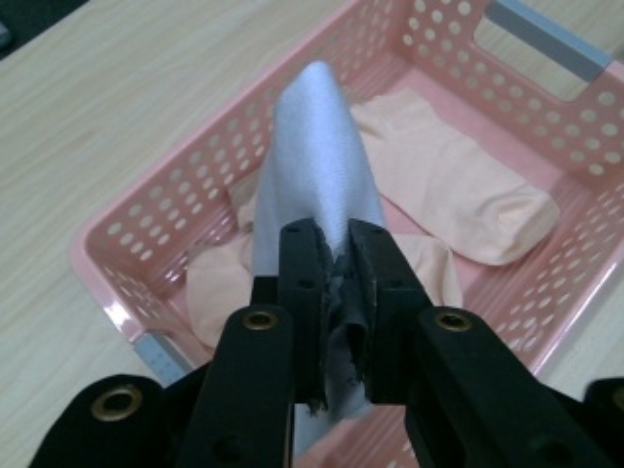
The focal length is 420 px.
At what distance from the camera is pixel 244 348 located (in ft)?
0.214

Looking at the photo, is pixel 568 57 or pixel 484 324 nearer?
pixel 484 324

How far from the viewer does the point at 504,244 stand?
0.296m

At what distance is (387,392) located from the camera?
83mm

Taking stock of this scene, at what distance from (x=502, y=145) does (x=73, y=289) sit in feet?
1.092

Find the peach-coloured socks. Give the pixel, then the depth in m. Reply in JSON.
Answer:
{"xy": [455, 186], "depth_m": 0.314}

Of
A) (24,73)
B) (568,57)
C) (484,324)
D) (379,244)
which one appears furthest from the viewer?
(24,73)

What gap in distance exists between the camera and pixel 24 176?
1.040 feet

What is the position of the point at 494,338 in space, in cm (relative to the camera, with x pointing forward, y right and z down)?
(6.9, 2.9, 1.7)

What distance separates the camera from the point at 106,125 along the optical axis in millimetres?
333

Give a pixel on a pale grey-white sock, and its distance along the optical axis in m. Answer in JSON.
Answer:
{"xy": [316, 164], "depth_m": 0.121}

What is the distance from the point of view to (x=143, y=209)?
0.784ft

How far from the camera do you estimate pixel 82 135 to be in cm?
33.0

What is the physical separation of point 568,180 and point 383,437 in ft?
0.750

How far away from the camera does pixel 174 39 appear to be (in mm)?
362

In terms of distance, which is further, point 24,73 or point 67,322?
point 24,73

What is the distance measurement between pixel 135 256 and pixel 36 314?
0.091m

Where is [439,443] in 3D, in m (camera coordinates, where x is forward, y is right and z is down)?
(0.069, 0.021, 0.034)

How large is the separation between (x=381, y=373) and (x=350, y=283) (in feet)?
0.073

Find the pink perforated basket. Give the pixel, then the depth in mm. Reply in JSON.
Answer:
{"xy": [623, 117], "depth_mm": 265}
